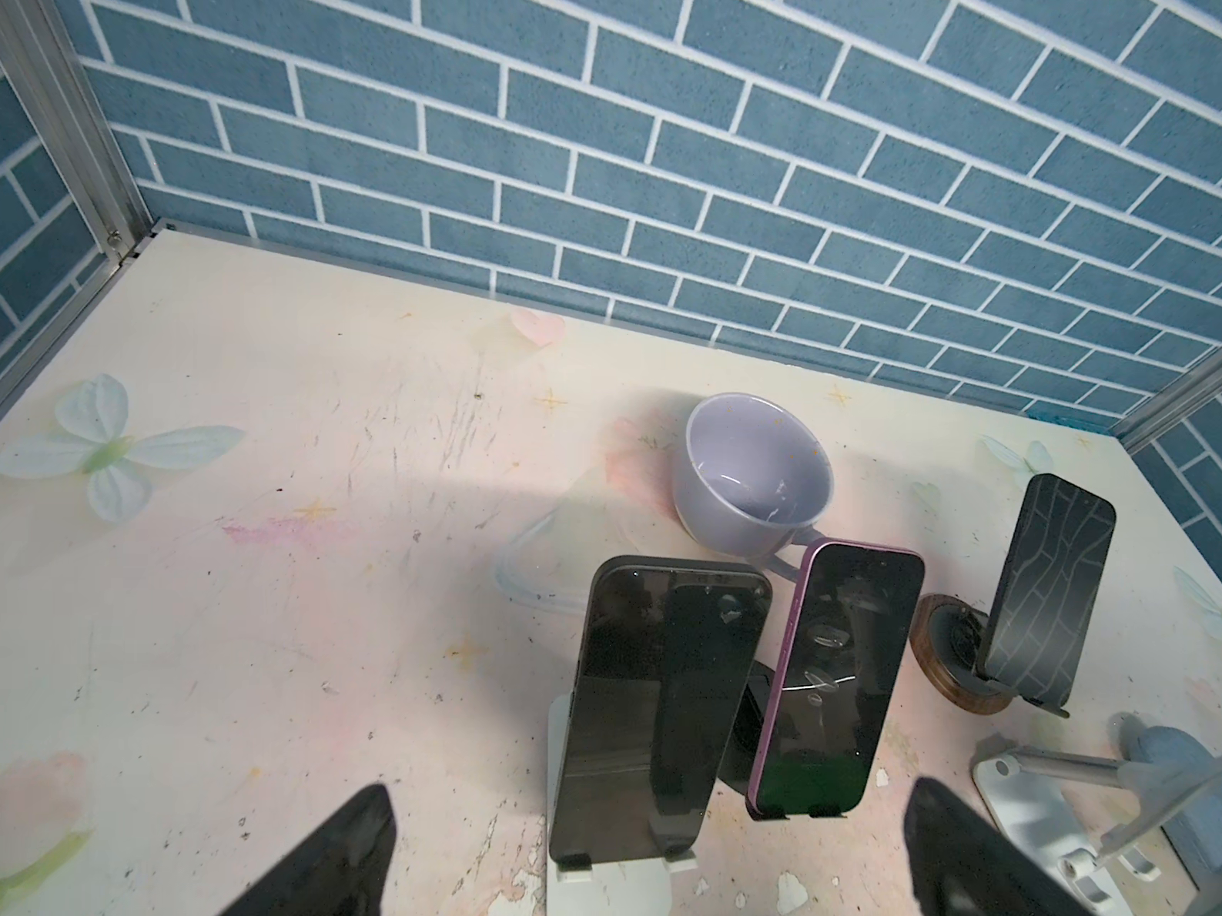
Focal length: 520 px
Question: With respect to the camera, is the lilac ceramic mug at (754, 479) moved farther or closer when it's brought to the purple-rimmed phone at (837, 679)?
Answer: closer

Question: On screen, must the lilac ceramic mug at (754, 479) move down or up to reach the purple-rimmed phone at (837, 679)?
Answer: down

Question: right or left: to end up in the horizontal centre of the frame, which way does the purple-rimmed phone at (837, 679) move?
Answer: left

